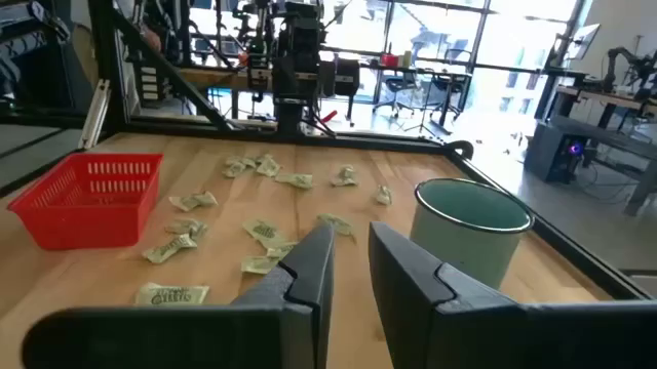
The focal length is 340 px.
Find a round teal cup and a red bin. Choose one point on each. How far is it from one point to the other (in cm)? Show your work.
Round teal cup: pixel (455, 234), depth ~ 29.3 cm
Red bin: pixel (83, 209), depth ~ 32.1 cm
Offset in the image plane ~ 34.9 cm
Depth offset = 32.1 - 29.3 = 2.8 cm
Total distance = sqrt(offset in the image plane**2 + depth offset**2) = sqrt(34.9**2 + 2.8**2) = 35.0 cm
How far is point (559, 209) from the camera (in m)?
2.630
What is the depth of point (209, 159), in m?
0.612
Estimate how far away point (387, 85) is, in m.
3.868
